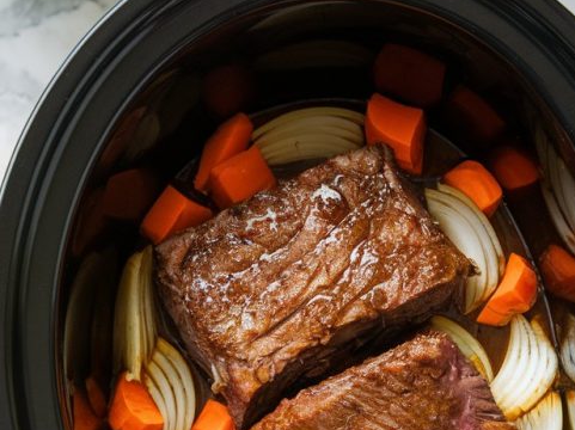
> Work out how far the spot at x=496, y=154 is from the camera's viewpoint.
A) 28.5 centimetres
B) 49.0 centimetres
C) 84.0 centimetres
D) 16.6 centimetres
C)
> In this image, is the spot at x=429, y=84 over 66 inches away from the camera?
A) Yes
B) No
B)
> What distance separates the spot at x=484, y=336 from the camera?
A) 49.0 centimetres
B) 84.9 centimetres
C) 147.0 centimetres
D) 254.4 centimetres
B)
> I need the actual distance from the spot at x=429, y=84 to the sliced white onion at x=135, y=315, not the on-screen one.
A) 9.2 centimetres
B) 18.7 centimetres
B)
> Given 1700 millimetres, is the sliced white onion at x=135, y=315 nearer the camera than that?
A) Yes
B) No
A)
